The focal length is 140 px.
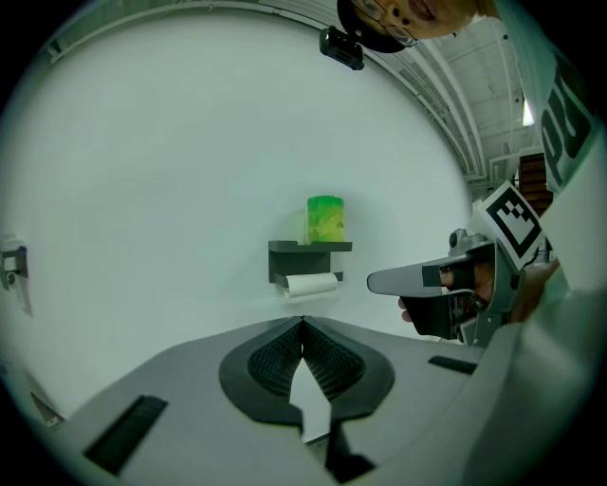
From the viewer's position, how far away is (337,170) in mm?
411

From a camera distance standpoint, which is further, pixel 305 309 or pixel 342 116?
pixel 342 116

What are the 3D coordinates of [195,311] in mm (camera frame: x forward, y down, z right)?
(260, 158, -245)

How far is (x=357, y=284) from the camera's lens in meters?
0.44

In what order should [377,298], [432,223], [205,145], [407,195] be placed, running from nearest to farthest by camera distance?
[205,145], [377,298], [407,195], [432,223]

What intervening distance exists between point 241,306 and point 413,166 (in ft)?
3.26

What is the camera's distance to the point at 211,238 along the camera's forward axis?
0.28 meters

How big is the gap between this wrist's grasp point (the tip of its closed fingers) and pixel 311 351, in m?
0.03

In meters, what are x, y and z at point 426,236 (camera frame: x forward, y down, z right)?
(0.649, -0.030, 0.671)

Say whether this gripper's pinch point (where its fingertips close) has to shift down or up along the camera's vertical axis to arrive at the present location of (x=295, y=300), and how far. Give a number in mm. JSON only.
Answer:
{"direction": "down", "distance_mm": 97}

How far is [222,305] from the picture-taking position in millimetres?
285

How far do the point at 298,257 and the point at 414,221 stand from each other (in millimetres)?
620

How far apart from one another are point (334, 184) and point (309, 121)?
0.727 ft

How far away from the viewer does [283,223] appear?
345 mm

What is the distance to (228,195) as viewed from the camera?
0.962 ft

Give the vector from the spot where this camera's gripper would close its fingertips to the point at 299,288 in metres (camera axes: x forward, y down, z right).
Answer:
(0.148, 0.032, -0.017)

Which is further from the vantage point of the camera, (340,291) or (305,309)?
(340,291)

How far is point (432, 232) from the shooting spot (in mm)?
690

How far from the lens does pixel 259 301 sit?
0.32 m

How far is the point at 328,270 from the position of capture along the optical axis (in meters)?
0.40

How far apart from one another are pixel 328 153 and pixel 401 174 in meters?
0.42

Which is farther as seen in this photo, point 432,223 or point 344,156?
point 432,223

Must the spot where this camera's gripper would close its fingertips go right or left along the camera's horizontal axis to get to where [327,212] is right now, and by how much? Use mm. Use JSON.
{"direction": "right", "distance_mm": 41}

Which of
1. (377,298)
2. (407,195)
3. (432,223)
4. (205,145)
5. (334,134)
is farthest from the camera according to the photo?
(432,223)

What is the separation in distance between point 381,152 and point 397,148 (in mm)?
179

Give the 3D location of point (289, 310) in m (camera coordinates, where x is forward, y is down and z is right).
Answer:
(0.349, 0.178, -0.038)

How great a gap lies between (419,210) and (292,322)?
84.0 centimetres
